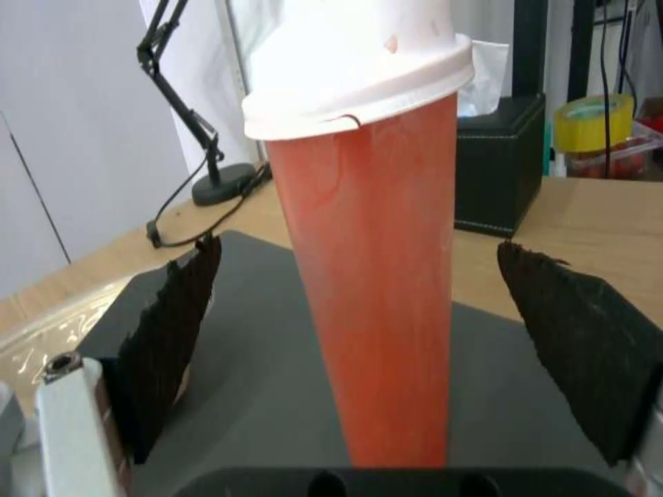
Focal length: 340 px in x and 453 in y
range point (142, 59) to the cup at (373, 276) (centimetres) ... 80.8
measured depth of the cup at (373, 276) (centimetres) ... 12.1
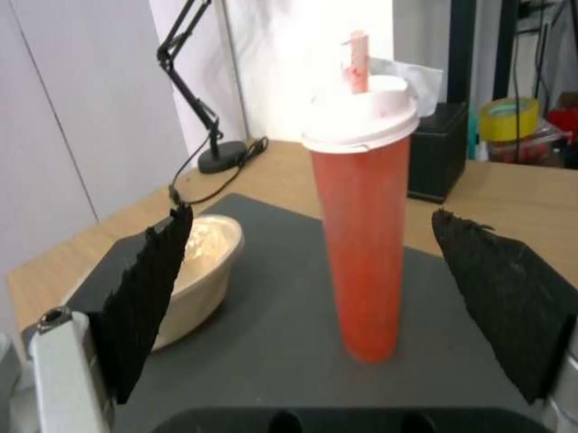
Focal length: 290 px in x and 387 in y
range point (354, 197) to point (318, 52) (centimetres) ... 58.6
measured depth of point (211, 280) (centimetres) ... 33.0
